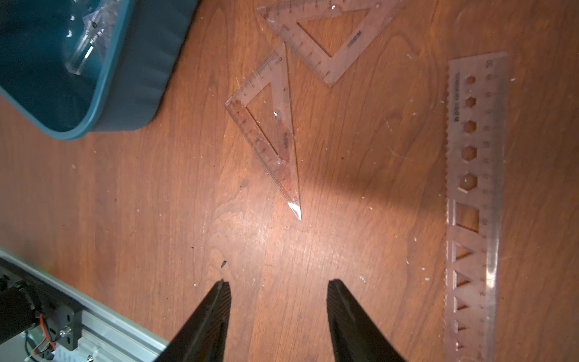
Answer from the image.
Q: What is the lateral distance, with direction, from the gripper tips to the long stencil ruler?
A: Around 13.4 centimeters right.
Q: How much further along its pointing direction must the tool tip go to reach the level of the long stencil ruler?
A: It's 6.0 centimeters.
